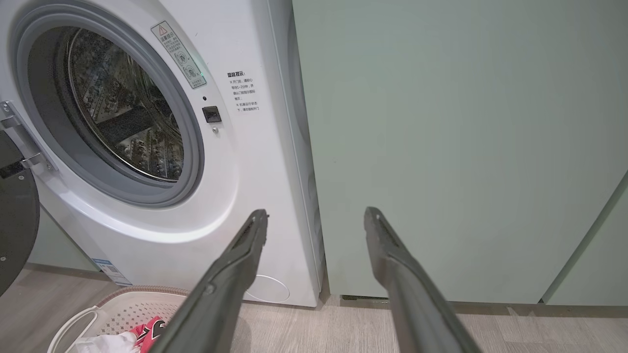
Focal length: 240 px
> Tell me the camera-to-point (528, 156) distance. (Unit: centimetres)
29.7 cm
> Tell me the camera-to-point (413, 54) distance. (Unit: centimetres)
25.3 cm
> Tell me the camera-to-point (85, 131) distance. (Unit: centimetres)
48.1 cm
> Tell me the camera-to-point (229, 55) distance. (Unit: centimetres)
27.6 cm
